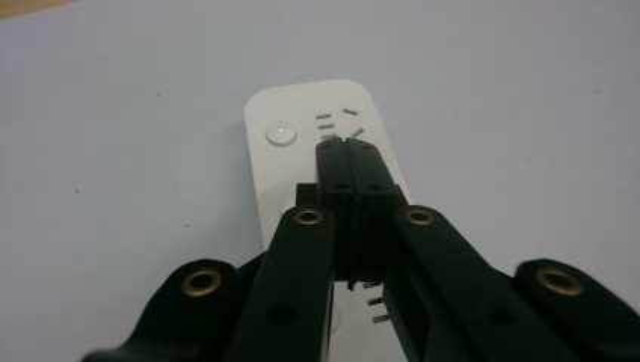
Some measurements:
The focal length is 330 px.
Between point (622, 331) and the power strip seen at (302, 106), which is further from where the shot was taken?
That's the power strip seen at (302, 106).
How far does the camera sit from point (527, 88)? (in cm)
Estimated at 22.7 cm.
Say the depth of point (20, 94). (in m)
Its depth is about 0.206 m.
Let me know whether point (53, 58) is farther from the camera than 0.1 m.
Yes.
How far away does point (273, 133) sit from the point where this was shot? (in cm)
The depth is 15.7 cm.
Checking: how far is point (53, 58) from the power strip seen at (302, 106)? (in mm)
Roughly 187 mm.
